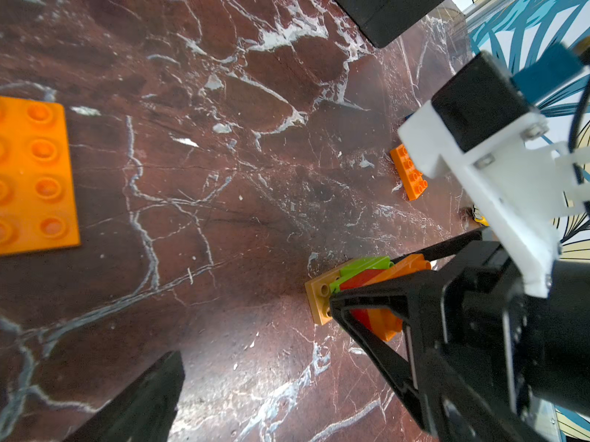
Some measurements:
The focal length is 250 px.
How far away from the viewer does the spot at pixel <117, 127> sit, in cm? Return JSON.
=> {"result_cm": 14.1}
Please identify which of the spot at pixel <146, 123> and the spot at pixel <559, 16> is nearest the camera. Return JSON.
=> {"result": "spot at pixel <146, 123>"}
What's the z-distance of the spot at pixel <502, 23> from the camera, in cm? Return JSON.
=> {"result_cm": 56.8}
I need to know if the spot at pixel <265, 204> is closer than 10 cm to the camera. Return JSON.
=> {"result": false}
Could you estimate how far the spot at pixel <63, 17> is from the camera, in cm? Return JSON.
=> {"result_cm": 13.4}
What's the depth to the spot at pixel <328, 293>, in cm? Return JSON.
=> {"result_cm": 19.5}
So how far is the spot at pixel <328, 293> from the spot at pixel <146, 123>, in cm? Return JSON.
=> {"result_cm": 16.4}
